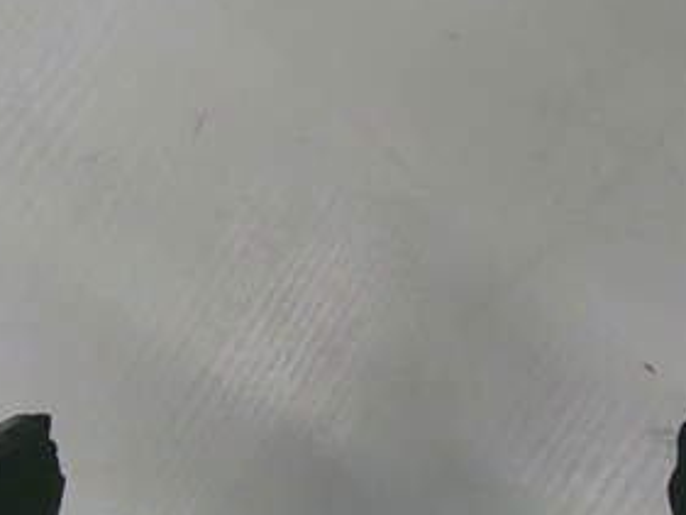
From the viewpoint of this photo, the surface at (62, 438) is 12.6 inches away.
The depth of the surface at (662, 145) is 12.6 inches.
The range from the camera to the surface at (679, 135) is 12.6 inches.
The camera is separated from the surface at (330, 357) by 12.5 inches.
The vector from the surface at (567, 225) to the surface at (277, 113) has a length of 3.7 inches.
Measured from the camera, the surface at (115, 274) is 12.8 inches away.
